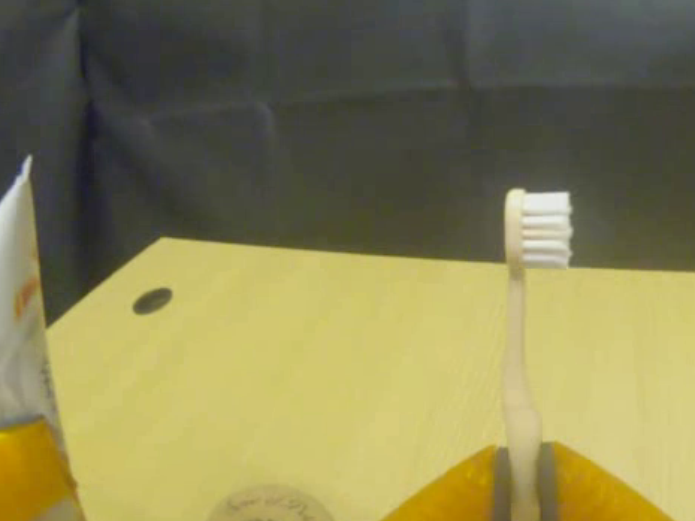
<question>what depth is the spot at (153,33) at
(in cm)</question>
<answer>In this image, the depth of the spot at (153,33) is roughly 68.4 cm.</answer>
<question>Find the distance between the spot at (492,475) and the camera. (in cm)</question>
<answer>The scene depth at the spot at (492,475) is 11.5 cm.</answer>
<question>From where this photo was taken, how far away is the spot at (130,347)? (in cm)</question>
<answer>The image puts the spot at (130,347) at a depth of 46.7 cm.</answer>
<question>Next: depth of the spot at (329,293) minus depth of the spot at (227,390). (in cm)</question>
<answer>Depth-wise, the spot at (329,293) exceeds the spot at (227,390) by 9.7 cm.</answer>
